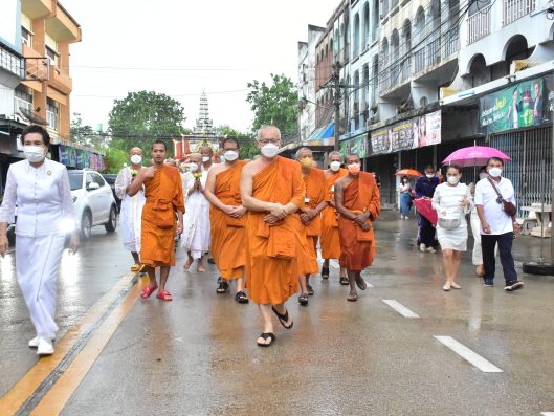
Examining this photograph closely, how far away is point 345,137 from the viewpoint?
3491cm

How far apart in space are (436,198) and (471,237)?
7436 mm

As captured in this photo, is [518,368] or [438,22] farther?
[438,22]

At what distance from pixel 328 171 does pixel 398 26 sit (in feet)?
66.0

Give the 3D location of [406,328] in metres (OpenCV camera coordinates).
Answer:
(1.17, 1.09, 5.96)

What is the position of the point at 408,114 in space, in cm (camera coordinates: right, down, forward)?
(446, -315, 2238)

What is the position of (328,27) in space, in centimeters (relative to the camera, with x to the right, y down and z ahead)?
(333, -1173, 4301)

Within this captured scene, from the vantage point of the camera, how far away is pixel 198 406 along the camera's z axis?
381cm

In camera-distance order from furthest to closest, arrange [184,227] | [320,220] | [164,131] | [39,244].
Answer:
[164,131] > [184,227] > [320,220] > [39,244]

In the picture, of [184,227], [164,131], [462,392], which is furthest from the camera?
[164,131]

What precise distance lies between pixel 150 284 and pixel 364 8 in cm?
2895

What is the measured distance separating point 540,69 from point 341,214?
28.6 feet

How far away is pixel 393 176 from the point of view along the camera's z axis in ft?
105

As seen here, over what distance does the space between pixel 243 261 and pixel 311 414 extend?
3.67 metres

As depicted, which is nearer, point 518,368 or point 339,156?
point 518,368

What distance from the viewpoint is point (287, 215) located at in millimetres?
5391

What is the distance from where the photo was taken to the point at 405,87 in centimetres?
2626

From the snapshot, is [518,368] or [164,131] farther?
[164,131]

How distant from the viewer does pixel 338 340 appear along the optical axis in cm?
548

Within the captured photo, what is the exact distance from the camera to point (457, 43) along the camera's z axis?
20.8 m

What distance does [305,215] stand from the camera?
7.27 m

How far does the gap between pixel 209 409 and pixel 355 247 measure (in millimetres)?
3987

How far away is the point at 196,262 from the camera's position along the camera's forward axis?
1091 centimetres
